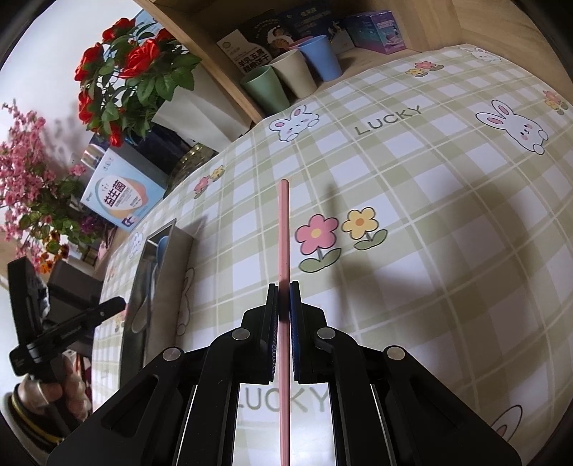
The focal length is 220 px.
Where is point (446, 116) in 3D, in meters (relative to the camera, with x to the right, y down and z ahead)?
(0.183, -0.137, 0.168)

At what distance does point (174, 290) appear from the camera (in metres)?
0.251

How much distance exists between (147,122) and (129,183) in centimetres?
31.4

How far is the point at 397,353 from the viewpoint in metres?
0.063

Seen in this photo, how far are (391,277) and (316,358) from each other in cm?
9.5

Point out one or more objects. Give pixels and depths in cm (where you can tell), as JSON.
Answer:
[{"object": "pink chopstick", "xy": [283, 229], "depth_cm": 14.1}, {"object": "tray", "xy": [158, 272]}]

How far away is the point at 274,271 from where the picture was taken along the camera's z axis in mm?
199

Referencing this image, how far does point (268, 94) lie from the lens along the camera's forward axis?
37.0cm

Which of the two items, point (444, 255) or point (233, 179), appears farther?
point (233, 179)

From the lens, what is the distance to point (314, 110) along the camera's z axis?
308mm

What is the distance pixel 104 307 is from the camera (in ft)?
0.611

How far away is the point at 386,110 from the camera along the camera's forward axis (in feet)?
0.729

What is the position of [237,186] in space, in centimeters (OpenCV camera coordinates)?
(-6.4, -7.4, 30.6)

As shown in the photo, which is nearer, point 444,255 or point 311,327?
point 311,327

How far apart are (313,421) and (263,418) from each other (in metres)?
0.043

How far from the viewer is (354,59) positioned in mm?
404

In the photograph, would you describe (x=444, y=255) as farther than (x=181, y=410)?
Yes

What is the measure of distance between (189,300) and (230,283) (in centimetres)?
7.1
